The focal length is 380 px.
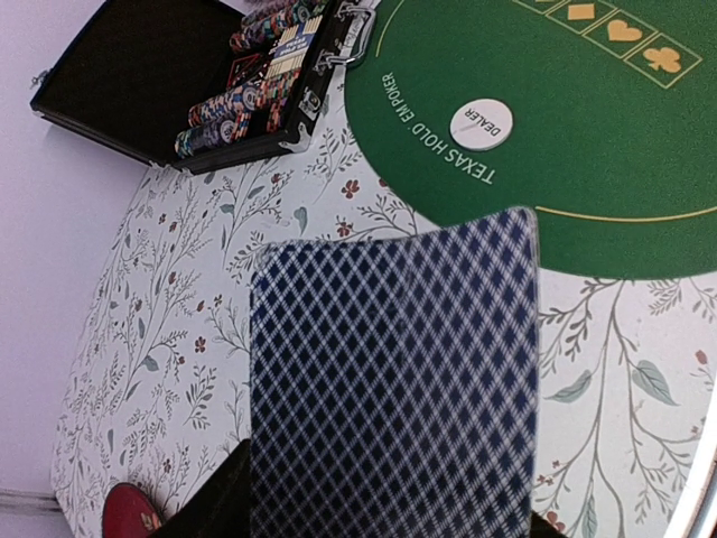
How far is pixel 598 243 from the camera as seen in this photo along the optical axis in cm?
19.1

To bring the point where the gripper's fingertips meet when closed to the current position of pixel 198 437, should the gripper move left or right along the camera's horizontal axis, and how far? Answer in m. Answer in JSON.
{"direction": "left", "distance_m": 0.139}

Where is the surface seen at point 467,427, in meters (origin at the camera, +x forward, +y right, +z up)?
(0.054, 0.017, -0.025)

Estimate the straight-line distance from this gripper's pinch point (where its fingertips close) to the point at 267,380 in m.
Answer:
0.041

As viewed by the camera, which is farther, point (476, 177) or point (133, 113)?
point (133, 113)

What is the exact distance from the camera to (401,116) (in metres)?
0.301

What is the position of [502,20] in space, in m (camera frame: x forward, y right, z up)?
(0.282, 0.134, 0.222)

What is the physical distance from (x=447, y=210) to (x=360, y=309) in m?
0.198

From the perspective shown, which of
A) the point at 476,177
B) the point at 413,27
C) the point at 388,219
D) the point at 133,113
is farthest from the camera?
the point at 133,113

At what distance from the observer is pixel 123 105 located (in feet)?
1.294

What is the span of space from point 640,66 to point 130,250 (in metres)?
0.611

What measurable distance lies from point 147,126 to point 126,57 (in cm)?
10.9

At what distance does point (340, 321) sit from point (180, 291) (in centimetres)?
35.8

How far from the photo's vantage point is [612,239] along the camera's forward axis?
18.7 centimetres

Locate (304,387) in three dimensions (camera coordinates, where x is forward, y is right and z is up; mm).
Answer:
(68, -10, -23)

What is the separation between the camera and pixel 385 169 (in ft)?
0.949

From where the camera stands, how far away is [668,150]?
179 millimetres

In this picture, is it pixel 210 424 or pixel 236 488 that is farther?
pixel 210 424

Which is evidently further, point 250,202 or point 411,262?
point 250,202

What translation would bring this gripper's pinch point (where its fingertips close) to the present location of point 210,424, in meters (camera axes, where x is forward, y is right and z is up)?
(0.199, -0.125, -0.086)

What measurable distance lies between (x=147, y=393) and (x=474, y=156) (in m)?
0.387

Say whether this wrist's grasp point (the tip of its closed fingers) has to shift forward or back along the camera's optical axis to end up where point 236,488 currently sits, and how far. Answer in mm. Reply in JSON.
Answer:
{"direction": "back", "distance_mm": 25}

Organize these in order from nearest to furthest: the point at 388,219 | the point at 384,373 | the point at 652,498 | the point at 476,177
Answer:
1. the point at 384,373
2. the point at 652,498
3. the point at 476,177
4. the point at 388,219

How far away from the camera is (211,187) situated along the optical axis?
0.415 m

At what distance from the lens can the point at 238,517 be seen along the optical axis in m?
0.065

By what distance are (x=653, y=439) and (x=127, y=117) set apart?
58.0 cm

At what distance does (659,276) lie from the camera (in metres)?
0.166
